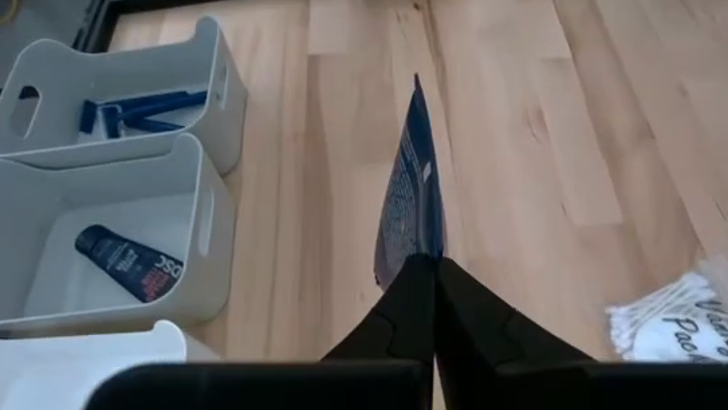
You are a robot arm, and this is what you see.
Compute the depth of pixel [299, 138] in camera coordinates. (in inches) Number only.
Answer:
17.0
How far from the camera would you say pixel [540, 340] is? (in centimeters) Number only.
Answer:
6.3
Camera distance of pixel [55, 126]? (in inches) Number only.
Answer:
17.5
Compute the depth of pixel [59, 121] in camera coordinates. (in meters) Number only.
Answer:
0.451
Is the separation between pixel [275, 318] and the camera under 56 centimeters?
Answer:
yes
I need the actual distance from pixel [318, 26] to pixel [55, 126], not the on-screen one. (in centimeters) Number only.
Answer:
28.9
